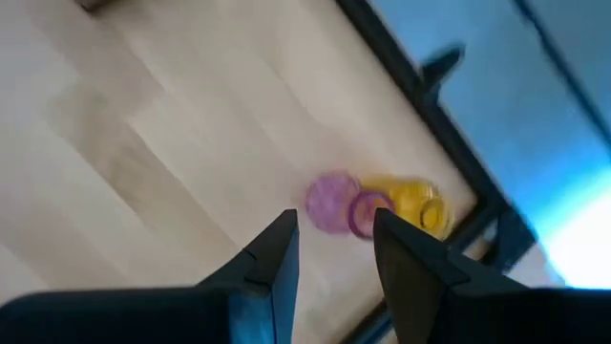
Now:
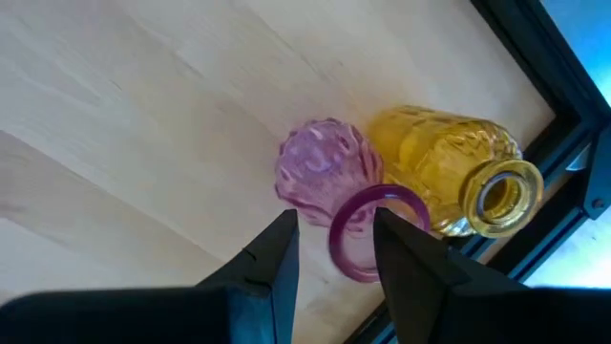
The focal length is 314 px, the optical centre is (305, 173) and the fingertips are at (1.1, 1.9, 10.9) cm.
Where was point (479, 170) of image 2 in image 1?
[421, 206]
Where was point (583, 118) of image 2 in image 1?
[489, 202]
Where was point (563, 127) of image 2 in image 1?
[481, 208]
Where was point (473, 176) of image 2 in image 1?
[418, 210]
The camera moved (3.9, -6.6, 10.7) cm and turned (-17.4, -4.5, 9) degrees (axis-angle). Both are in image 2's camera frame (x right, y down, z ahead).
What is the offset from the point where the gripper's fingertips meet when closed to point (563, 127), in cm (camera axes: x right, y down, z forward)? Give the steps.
Same point in image 1: (481, 208)
Lens distortion: small
Without the rotation = (481, 208) rotated by (17.4, 4.5, -9) degrees = (516, 79)
Parallax in y = 79 - 127 = -48 px
Pixels from centre = 79 - 173 = -94 px
Depth = (focal length * move down - pixels from centre * move ahead) / parallax = (314 * (-6.6) - (-94) * 10.7) / (-48) = (-2072.4 - (-1005.8)) / (-48) = -1066.6 / (-48) = 22.2 cm
Right of the camera ~ 18.6 cm
Down from the camera ~ -3.3 cm
Offset = (right, down, depth) - fingertips = (18.6, -3.3, 22.2) - (1.1, 1.9, 10.9) = (17.5, -5.2, 11.3) cm
Would closing now pinch that exact spot? no
